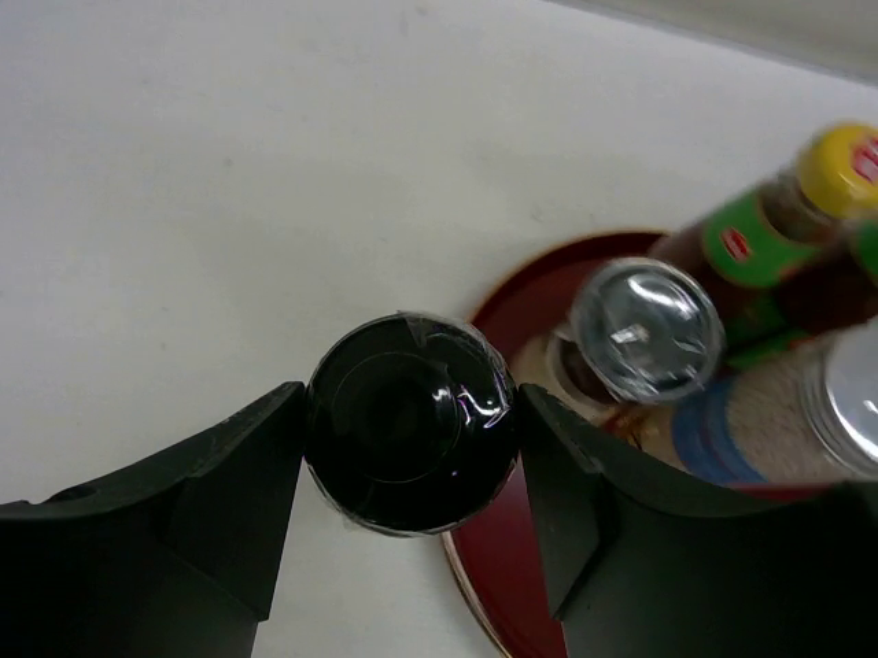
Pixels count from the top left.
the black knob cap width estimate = 52mm
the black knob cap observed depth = 129mm
